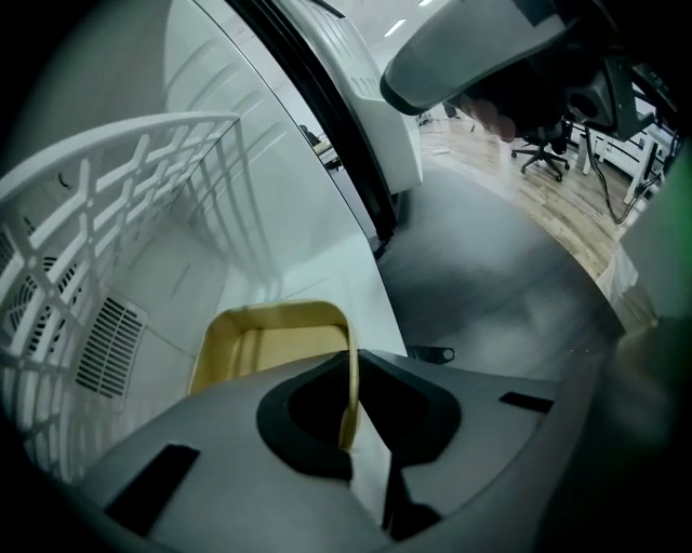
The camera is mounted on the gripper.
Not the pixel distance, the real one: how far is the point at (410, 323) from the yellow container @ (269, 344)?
approximately 167mm
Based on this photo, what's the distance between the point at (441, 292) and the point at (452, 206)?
approximately 181mm
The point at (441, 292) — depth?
approximately 199mm
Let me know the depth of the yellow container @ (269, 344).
approximately 155mm
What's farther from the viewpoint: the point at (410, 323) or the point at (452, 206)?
the point at (452, 206)
